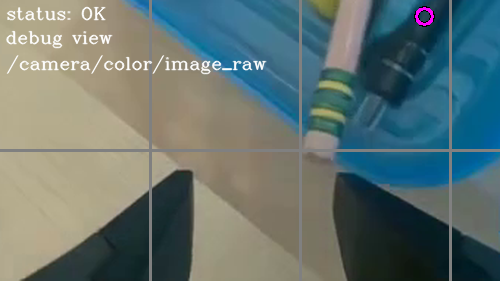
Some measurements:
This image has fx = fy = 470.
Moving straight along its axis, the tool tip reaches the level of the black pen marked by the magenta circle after 3.9 cm.
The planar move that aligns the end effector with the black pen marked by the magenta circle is 4.6 cm to the right and 3.6 cm up.
